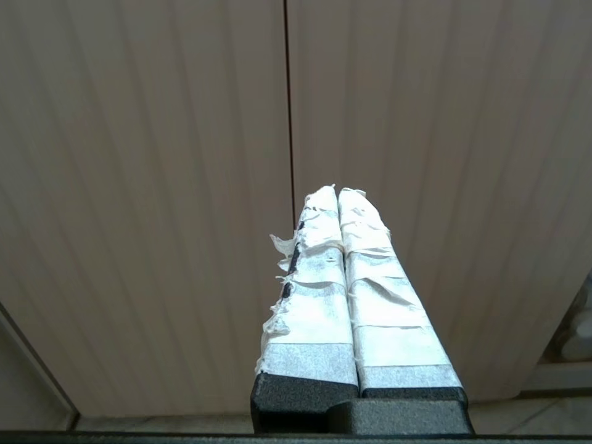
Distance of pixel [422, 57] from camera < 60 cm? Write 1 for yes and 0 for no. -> 1
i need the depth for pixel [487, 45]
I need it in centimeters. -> Approx. 36.9 cm.
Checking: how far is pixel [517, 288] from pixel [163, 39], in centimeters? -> Approx. 53.7 cm.
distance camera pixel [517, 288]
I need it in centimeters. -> Approx. 56.4 cm.
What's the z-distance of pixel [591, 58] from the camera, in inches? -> Approx. 14.9 in.
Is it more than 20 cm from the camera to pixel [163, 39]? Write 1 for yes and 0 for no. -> 1
